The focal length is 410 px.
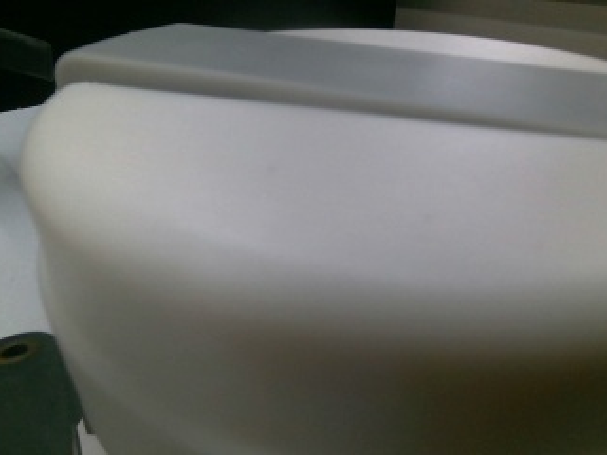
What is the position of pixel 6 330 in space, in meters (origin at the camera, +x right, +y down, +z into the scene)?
(-0.139, 0.048, 0.190)

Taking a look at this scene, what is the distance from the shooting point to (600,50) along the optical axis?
115.4 centimetres

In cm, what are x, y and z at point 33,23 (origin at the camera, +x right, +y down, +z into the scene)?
(-48.5, -36.6, 72.9)

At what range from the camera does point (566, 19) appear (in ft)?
3.860

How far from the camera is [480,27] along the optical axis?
4.361ft

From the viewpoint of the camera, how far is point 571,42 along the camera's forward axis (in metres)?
1.189

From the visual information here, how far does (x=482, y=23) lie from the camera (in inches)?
51.98

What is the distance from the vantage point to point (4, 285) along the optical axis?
0.214m

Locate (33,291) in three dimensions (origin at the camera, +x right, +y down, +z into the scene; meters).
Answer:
(-0.141, 0.033, 0.211)

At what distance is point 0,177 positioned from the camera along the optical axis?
1.015ft

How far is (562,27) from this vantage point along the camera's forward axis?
1.189 metres

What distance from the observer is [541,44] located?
1240 millimetres
